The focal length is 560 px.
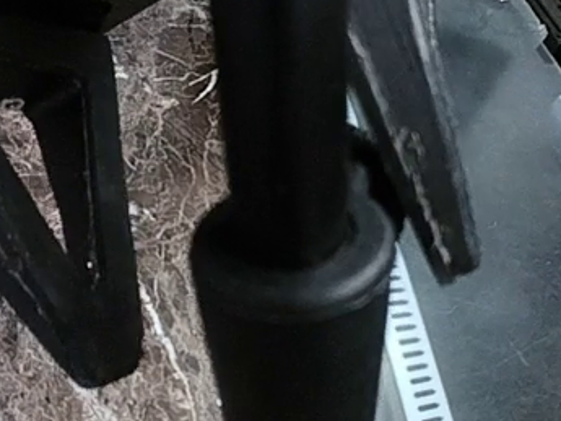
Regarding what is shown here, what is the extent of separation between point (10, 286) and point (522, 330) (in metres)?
0.46

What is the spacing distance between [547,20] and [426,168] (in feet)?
2.94

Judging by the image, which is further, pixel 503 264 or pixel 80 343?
pixel 503 264

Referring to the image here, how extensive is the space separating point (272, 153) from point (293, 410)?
0.03 meters

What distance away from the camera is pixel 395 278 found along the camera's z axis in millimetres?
447

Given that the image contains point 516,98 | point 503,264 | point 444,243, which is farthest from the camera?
point 516,98

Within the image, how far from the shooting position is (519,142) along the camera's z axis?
595 millimetres

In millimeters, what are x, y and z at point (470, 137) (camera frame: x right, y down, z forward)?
(205, -77, 575)

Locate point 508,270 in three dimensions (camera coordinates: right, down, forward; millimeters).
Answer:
(208, 57, 482)

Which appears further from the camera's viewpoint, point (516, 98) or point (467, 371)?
point (516, 98)

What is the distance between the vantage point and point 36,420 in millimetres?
317

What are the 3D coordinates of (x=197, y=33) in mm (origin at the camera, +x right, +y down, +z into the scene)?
(-87, -184, 560)

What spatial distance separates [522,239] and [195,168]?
1.039ft

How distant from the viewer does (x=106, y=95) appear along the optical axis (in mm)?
111

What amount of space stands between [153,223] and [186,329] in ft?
0.29

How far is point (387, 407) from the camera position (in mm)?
382

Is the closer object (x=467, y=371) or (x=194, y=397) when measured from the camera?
(x=194, y=397)

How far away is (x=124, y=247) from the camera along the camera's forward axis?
0.10m

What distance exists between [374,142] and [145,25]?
1.781 ft

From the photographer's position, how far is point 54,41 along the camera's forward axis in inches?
3.91

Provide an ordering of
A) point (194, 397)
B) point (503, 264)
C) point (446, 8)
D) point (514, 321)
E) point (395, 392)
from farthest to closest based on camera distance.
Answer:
point (446, 8) → point (503, 264) → point (514, 321) → point (395, 392) → point (194, 397)

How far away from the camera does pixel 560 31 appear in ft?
2.52

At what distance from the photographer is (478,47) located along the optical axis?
68.7 cm
